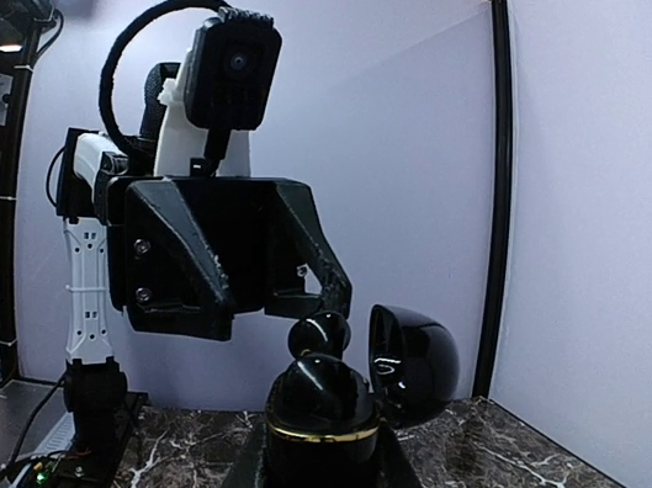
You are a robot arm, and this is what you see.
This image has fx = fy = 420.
depth reading for point x=609, y=131 - 59 centimetres
3D distance between point x=318, y=139 and point x=609, y=131 - 54 centimetres
point x=318, y=139 z-depth - 79 centimetres
depth to point x=387, y=462 - 7 centimetres
farther object (point x=289, y=472 | point x=521, y=93) - point x=521, y=93
depth reading for point x=324, y=404 - 7 centimetres
viewer distance to point x=409, y=328 - 9 centimetres
